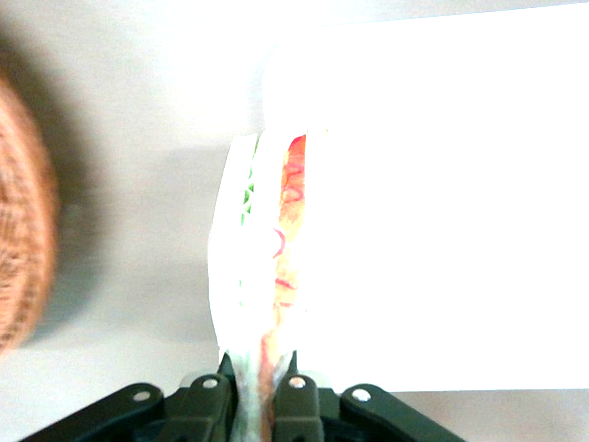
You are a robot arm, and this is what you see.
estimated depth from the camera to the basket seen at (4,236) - 27 cm
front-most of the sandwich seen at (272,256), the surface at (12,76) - the sandwich seen at (272,256)
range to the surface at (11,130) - 20 cm
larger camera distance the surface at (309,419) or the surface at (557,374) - the surface at (557,374)
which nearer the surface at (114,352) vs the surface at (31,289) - the surface at (31,289)
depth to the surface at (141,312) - 30 cm
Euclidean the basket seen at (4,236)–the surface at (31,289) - 6 cm
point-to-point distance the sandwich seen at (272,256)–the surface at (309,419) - 5 cm
